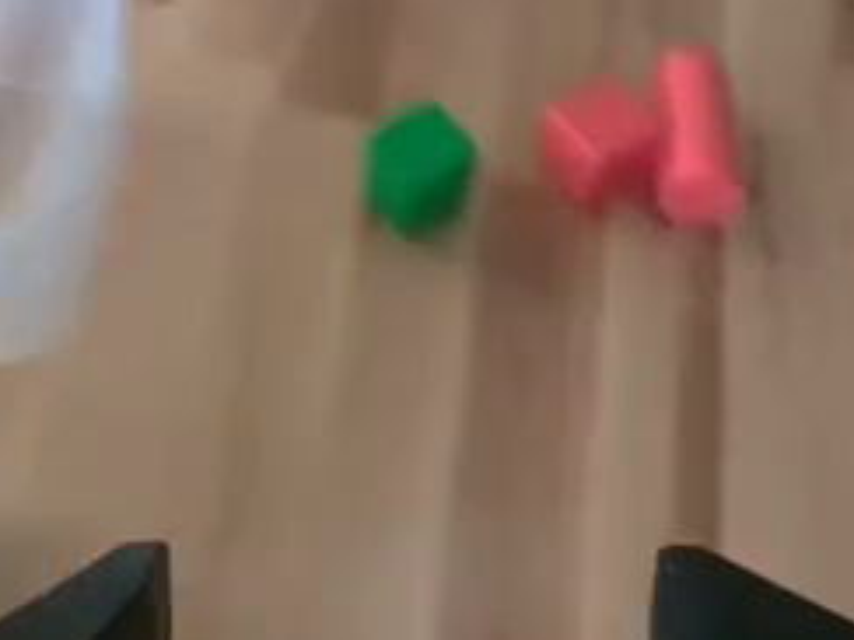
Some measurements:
| the green cube width estimate | 3.8 centimetres. |
| measured depth of the green cube | 38.8 centimetres. |
